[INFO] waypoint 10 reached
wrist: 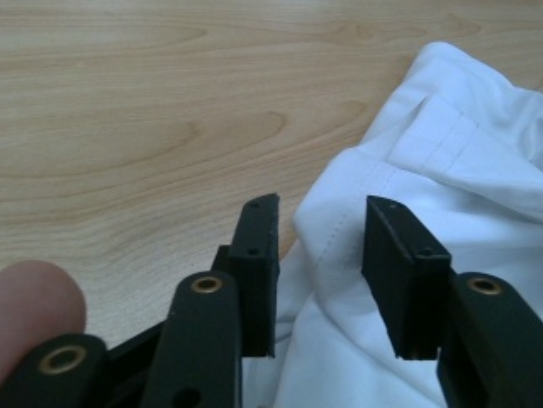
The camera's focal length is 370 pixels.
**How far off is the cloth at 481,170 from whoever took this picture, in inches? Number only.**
4.3

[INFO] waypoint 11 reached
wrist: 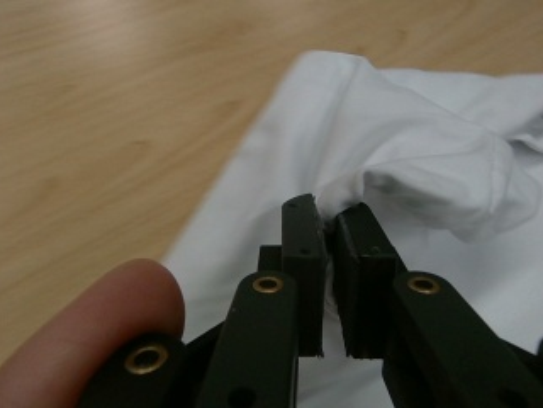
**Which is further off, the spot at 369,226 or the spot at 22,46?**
spot at 22,46

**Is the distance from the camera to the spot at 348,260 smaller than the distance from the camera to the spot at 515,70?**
Yes

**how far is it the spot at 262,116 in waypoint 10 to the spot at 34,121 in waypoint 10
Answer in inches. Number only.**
3.5

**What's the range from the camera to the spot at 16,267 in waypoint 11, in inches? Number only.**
5.7

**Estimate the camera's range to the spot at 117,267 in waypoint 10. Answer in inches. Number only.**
4.8

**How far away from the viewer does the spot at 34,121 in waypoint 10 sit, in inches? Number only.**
5.6

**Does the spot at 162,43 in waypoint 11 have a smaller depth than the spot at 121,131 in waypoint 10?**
No

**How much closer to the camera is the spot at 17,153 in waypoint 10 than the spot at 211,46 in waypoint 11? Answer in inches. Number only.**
3.5

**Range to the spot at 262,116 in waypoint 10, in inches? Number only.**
6.8

